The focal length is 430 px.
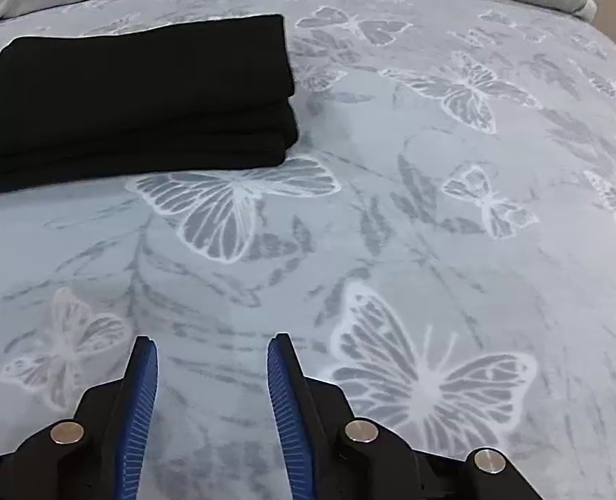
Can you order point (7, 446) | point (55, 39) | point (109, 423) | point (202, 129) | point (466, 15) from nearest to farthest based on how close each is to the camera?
point (109, 423) < point (7, 446) < point (202, 129) < point (55, 39) < point (466, 15)

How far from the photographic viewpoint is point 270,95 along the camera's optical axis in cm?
28.3

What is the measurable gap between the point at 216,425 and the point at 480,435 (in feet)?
0.403

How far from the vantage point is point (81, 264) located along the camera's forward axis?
0.231m

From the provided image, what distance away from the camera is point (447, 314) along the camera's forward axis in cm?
22.5

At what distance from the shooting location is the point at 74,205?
10.44 inches

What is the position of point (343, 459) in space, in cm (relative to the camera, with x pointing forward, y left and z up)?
(7.9, -0.9, -4.1)

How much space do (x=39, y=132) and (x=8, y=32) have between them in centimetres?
55.6

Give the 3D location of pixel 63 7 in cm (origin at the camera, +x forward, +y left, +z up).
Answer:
(64.0, 44.2, 47.4)

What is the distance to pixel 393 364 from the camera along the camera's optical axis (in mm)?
204

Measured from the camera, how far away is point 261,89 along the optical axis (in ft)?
0.921

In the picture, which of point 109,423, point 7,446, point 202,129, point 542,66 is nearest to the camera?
point 109,423

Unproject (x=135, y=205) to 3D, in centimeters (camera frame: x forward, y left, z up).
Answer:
(26.7, 11.2, 2.9)

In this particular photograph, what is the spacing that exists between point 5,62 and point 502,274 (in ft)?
1.578

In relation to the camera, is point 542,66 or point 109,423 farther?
point 542,66

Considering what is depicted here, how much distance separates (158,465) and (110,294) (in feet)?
0.331

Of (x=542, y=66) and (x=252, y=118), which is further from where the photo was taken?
(x=542, y=66)

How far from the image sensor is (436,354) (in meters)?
0.208

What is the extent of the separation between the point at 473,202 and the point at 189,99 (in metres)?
0.205

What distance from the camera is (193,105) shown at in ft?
0.895

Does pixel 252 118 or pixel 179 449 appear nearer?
pixel 179 449

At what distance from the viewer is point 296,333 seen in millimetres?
212

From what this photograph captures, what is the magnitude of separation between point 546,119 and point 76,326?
1.443 feet
